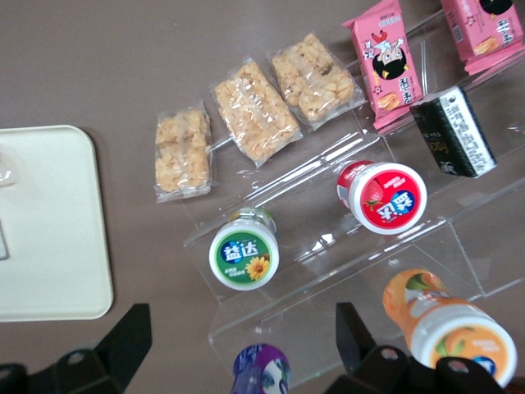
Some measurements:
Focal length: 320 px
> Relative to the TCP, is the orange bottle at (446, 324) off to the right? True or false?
true
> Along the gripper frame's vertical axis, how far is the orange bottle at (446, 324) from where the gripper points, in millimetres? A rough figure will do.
26 millimeters down
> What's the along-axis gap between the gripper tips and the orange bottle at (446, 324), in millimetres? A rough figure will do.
approximately 29 millimeters
